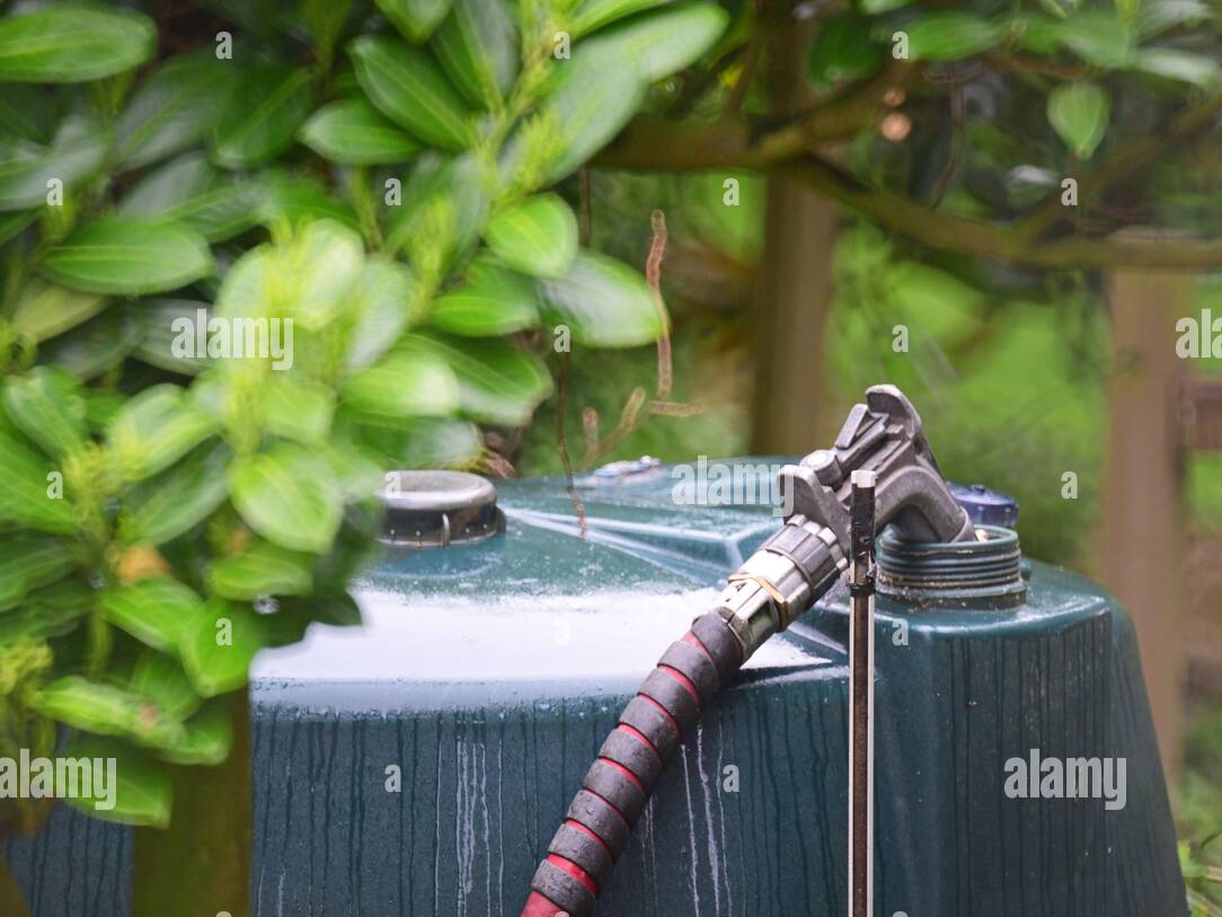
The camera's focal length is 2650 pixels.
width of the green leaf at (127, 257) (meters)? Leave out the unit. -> 0.04
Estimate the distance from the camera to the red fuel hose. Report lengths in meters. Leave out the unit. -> 1.97
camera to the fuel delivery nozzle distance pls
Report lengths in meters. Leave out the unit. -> 2.07
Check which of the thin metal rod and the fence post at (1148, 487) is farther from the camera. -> fence post
